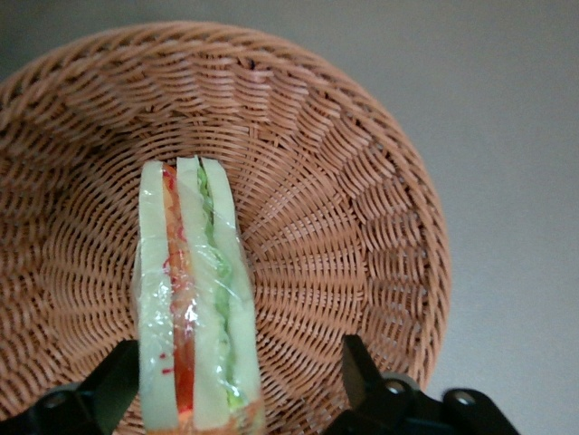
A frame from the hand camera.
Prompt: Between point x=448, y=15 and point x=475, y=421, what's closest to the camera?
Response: Point x=475, y=421

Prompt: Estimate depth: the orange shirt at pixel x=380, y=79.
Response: No orange shirt in view

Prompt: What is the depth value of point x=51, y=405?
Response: 9.7 centimeters

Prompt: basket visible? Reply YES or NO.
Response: YES

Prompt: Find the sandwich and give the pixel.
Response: x=192, y=308

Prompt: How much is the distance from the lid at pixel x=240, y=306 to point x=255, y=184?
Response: Lid not visible

